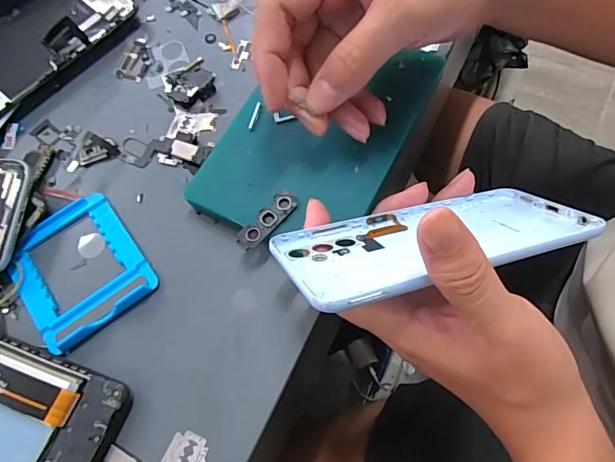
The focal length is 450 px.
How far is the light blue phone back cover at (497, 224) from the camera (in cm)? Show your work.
Edge pixels: (292, 283), (599, 217)
Physical size ≈ 16.4 cm
Apparent size = √((599 - 292)² + (283 - 217)²) = 314 px
Depth = focal length × physical size / apparent size = 450 × 16.4 / 314 = 23.5 cm
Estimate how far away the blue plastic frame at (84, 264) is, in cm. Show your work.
Edge pixels: (22, 306), (131, 235)
Physical size ≈ 7.9 cm
Apparent size = √((131 - 22)² + (306 - 235)²) = 130 px
Depth = focal length × physical size / apparent size = 450 × 7.9 / 130 = 27.3 cm
